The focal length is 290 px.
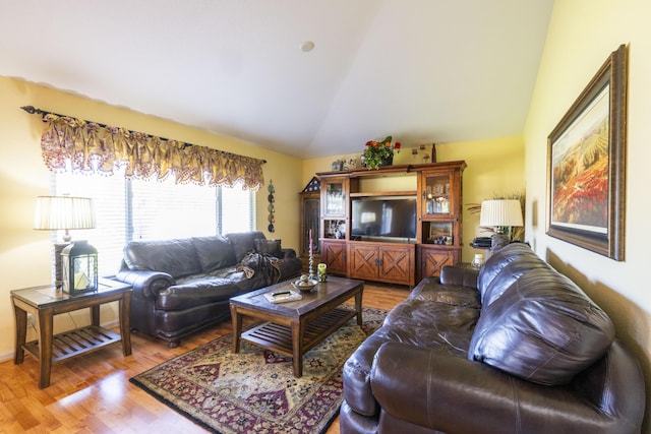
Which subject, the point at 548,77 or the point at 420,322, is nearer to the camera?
the point at 420,322

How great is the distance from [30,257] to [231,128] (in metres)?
2.69

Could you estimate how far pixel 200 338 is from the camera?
2797 millimetres

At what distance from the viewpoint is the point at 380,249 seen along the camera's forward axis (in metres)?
4.63

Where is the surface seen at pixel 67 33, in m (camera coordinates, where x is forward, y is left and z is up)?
(2.31, 2.07, 1.48)

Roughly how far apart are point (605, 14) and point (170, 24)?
9.94 ft

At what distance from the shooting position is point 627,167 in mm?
1146

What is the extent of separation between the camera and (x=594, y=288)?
1.48 meters

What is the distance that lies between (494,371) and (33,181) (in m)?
3.70

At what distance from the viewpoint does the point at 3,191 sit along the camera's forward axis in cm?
242

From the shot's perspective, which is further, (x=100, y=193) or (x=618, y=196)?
(x=100, y=193)

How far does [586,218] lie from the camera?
1530mm

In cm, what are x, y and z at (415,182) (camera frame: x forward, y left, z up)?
(483, -151, 58)

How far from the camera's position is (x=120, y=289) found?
8.00 feet

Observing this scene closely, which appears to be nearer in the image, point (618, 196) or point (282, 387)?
point (618, 196)

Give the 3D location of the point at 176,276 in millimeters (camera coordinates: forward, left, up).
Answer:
(3340, 1727, -696)

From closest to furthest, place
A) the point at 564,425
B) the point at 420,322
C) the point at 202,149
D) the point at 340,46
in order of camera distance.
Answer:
the point at 564,425 → the point at 420,322 → the point at 340,46 → the point at 202,149

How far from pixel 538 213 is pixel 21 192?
192 inches

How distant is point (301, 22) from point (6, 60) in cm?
250

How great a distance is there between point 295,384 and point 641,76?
2386 mm

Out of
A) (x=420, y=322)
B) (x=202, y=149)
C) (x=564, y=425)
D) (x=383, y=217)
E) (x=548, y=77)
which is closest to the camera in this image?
(x=564, y=425)

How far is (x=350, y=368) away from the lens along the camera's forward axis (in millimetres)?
1383

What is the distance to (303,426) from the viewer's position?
1.64 m
